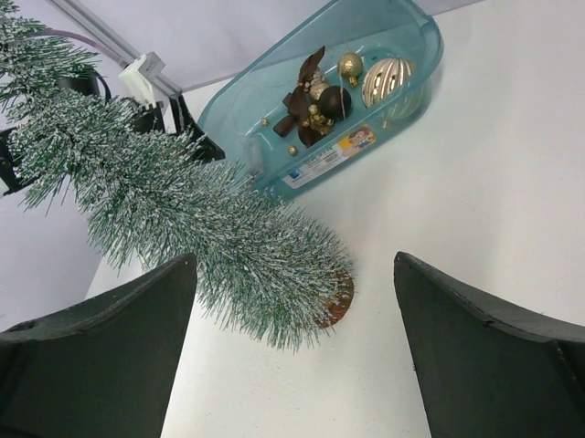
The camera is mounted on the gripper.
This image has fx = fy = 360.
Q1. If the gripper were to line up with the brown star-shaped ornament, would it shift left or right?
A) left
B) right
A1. B

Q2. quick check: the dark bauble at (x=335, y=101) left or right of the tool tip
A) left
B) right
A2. B

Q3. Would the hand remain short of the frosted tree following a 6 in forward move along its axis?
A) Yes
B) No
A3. B

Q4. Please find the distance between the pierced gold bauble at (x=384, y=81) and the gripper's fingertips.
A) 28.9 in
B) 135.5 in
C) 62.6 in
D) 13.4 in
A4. D

